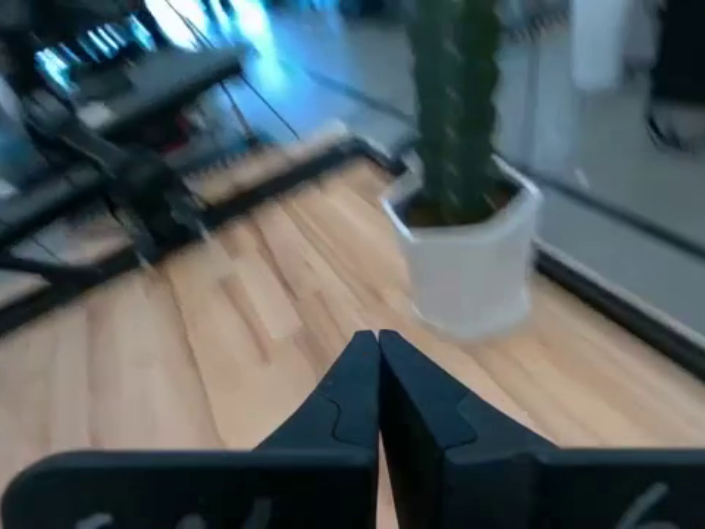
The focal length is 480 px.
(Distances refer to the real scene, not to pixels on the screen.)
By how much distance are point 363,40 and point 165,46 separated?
393.3 centimetres

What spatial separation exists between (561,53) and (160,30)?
295.2cm

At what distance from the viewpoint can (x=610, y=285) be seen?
49.3 cm

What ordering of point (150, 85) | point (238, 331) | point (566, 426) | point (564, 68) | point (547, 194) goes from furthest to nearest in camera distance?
1. point (564, 68)
2. point (547, 194)
3. point (150, 85)
4. point (238, 331)
5. point (566, 426)

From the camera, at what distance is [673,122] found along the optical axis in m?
2.310

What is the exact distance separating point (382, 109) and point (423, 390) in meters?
3.432

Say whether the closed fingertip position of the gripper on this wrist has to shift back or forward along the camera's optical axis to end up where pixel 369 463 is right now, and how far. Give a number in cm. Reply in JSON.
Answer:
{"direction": "back", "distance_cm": 7.4}

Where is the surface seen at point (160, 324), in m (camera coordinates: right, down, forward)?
(-0.265, 0.082, 0.645)

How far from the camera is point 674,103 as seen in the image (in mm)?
2379

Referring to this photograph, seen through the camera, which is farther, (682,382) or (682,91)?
(682,91)

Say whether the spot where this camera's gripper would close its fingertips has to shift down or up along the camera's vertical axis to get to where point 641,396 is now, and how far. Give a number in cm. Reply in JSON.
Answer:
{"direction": "down", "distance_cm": 9.4}

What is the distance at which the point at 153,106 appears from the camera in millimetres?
1031

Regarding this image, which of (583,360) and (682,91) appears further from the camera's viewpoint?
(682,91)

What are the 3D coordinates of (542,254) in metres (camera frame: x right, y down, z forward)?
(0.218, -0.011, 0.555)

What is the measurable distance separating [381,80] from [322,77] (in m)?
0.676

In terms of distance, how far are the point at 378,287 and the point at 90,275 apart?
473 millimetres

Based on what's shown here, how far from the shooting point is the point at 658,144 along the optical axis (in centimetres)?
222.0

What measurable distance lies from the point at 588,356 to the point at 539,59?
339.2cm

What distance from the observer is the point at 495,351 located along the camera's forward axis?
48.3 cm

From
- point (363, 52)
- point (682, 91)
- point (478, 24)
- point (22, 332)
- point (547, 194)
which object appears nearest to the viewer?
point (478, 24)

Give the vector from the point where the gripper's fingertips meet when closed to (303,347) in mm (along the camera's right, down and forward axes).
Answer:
(-64, 77, 440)

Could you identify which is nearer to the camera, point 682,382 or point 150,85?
point 682,382

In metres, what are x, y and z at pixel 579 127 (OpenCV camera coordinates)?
(1.177, -0.715, 2.520)

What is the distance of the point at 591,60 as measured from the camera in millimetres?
2795

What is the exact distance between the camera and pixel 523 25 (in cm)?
379.2

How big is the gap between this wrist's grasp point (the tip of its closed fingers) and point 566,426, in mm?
368

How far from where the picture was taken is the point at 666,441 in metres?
0.383
